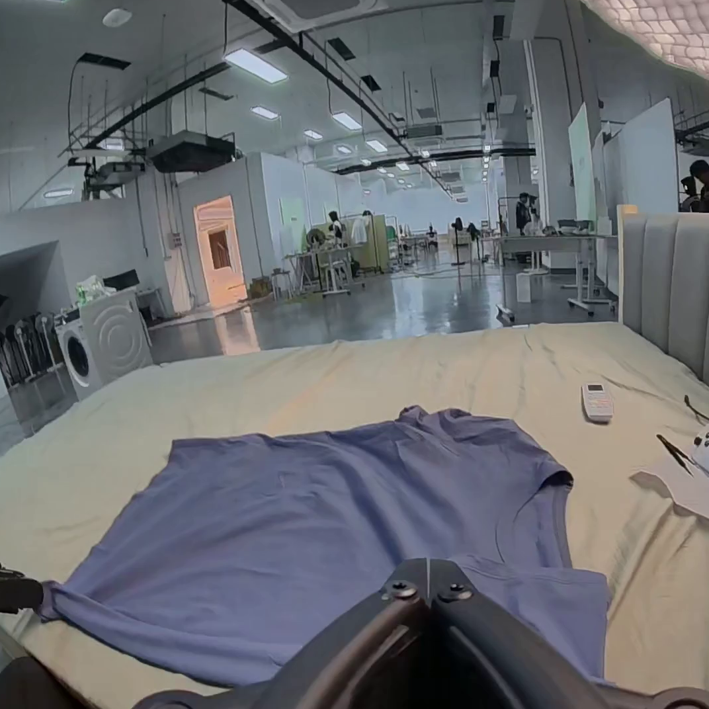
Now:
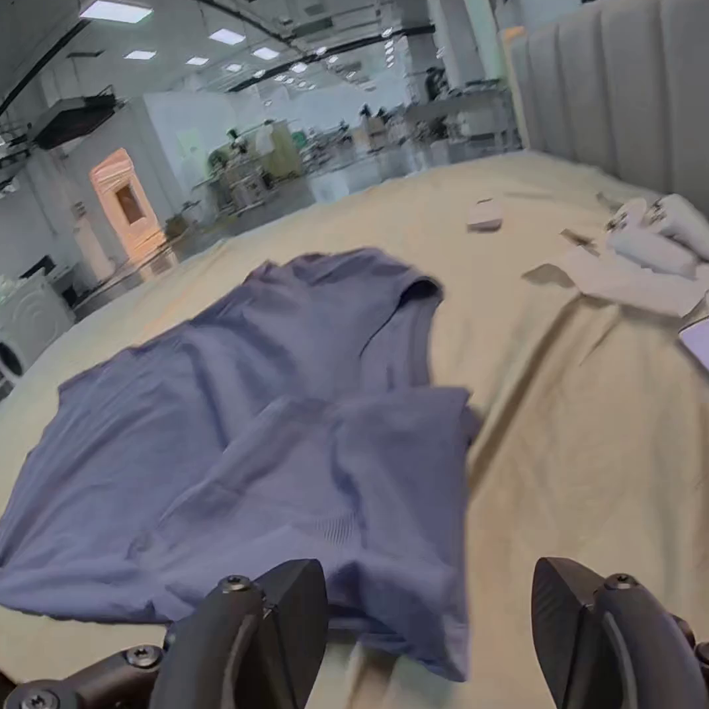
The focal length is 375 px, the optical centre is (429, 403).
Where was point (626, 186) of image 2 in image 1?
[707, 390]
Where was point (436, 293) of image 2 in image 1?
[568, 482]
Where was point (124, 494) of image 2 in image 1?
[290, 589]
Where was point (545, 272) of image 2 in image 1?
[648, 480]
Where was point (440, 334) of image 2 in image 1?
[572, 518]
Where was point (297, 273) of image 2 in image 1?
[444, 425]
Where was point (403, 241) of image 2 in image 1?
[531, 416]
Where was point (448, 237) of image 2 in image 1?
[567, 420]
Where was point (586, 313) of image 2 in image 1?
[674, 520]
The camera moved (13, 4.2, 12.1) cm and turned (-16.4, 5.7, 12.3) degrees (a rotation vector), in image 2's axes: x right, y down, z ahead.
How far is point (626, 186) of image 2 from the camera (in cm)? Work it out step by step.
Match in image 1: (707, 390)
Lens distortion: too large to triangulate
Estimated depth ≈ 51.0 cm
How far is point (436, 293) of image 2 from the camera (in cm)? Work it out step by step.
Match in image 1: (568, 482)
Lens distortion: too large to triangulate
Estimated depth ≈ 36.6 cm
